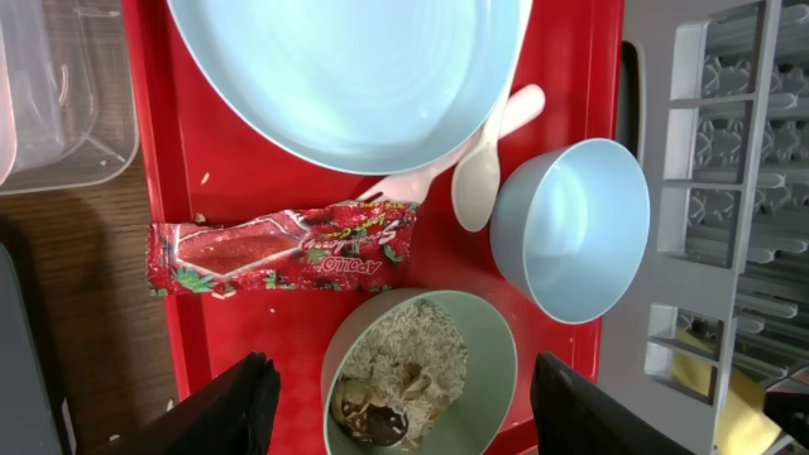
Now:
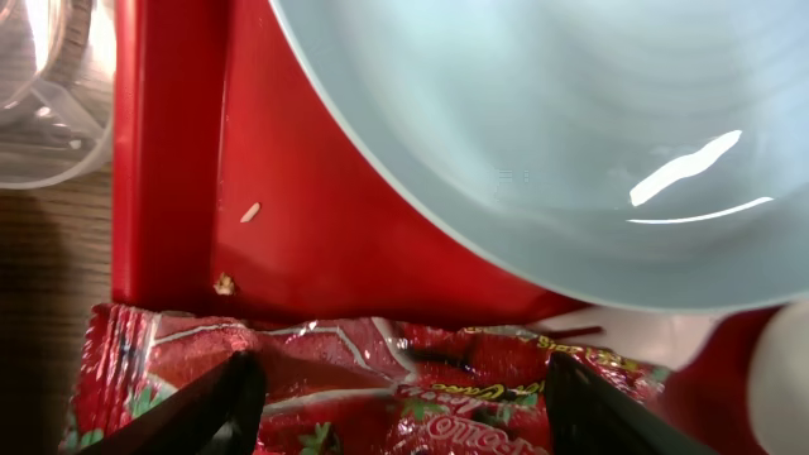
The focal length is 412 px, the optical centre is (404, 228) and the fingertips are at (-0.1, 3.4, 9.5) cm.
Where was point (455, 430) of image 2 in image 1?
[336, 264]
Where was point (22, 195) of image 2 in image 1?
[73, 197]
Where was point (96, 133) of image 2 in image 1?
[116, 155]
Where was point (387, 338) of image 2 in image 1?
[293, 217]
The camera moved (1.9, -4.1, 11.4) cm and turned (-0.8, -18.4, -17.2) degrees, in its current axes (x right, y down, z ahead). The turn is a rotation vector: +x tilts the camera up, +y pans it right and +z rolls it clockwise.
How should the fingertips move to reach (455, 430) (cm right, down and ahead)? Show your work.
Match in image 1: (336, 264)
Lens distortion: small
Corrected for the turn = (336, 264) rotated by (0.8, 18.4, 17.2) degrees = (461, 256)
Parallax in y = 256 - 430 = -174 px
Pixels from centre = 256 - 228 = 28 px
Depth = (focal length × move down - pixels from centre × move ahead) / parallax = (412 × (-4.1) - 28 × 11.4) / (-174) = (-1689.2 - 319.2) / (-174) = -2008.4 / (-174) = 11.5 cm
Right of the camera = (x - centre x) × depth / focal length = (455 - 404) × 11.5 / 412 = 1.4 cm
Down from the camera = (y - centre y) × depth / focal length = (430 - 228) × 11.5 / 412 = 5.6 cm
From the fingertips = (right, down, depth) - fingertips = (1.4, 5.6, 11.5) - (-0.1, 3.4, 9.5) = (1.5, 2.2, 2.0) cm
If I closed now, would that point be between the fingertips? no
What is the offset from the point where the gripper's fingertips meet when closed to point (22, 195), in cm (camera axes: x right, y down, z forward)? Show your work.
Match in image 1: (73, 197)
Lens distortion: small
Corrected for the turn = (73, 197) rotated by (0.8, 18.4, 17.2) degrees = (268, 134)
Parallax in x = 268 - 22 = 246 px
Pixels from centre = 268 - 404 = -136 px
Depth = (focal length × move right - pixels from centre × move ahead) / parallax = (412 × 1.9 - (-136) × 11.4) / 246 = (782.8 - (-1550.4)) / 246 = 2333.2 / 246 = 9.5 cm
Right of the camera = (x - centre x) × depth / focal length = (22 - 404) × 9.5 / 412 = -8.8 cm
Down from the camera = (y - centre y) × depth / focal length = (195 - 228) × 9.5 / 412 = -0.8 cm
From the fingertips = (right, down, depth) - fingertips = (-8.8, -0.8, 9.5) - (-0.1, 3.4, 9.5) = (-8.7, -4.2, 0.0) cm
If I closed now, would that point be between the fingertips? no
